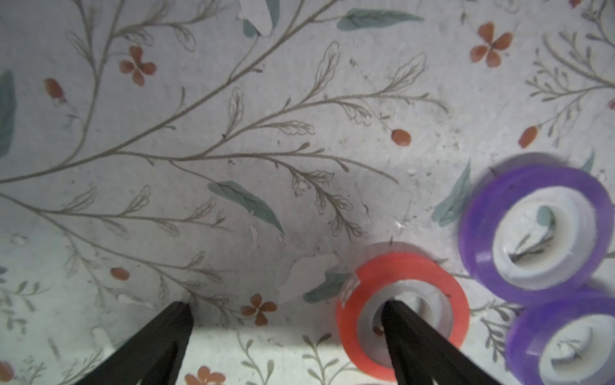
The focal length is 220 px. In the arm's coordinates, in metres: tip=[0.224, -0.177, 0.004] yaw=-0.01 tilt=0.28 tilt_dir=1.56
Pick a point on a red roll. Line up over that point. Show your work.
Red roll: at (401, 264)
Where the gripper would land: (292, 311)
Error right in the picture ≈ 0.045 m
Error up in the picture ≈ 0.022 m
Picture right, in the arm's axes = (cos(yaw), sin(yaw)) = (cos(-0.01), sin(-0.01)) = (1.000, -0.010)
Picture up, in the arm's axes = (-sin(yaw), cos(yaw)) = (0.010, 1.000)
Move = error right × picture right + error up × picture up = 0.045 × (1.000, -0.010) + 0.022 × (0.010, 1.000) = (0.045, 0.022) m
Goal = tip + move = (0.224, -0.177) + (0.045, 0.022) = (0.269, -0.155) m
Length of the move = √(0.045² + 0.022²) = 0.050 m
Already lined up (within 0.02 m)? 0.050 ≥ 0.02, so no
